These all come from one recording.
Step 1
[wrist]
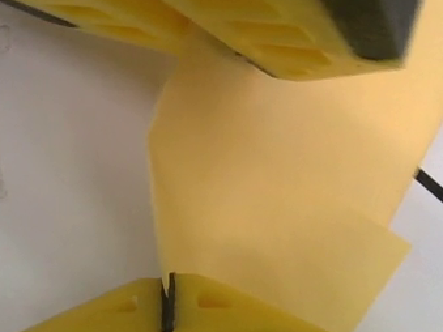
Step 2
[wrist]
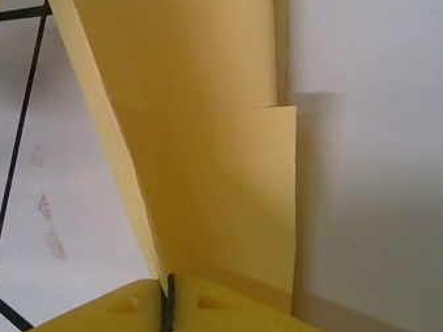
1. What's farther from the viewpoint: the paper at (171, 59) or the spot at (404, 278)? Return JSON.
{"result": "paper at (171, 59)"}
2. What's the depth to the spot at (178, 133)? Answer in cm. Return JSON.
{"result_cm": 11.8}
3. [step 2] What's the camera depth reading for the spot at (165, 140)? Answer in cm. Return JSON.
{"result_cm": 11.9}
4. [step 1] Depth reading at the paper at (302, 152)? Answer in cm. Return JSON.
{"result_cm": 12.6}
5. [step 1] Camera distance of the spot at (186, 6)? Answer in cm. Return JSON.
{"result_cm": 5.9}
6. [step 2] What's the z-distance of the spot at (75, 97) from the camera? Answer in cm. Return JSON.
{"result_cm": 15.2}
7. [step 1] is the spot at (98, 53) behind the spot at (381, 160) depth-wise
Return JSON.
{"result": false}
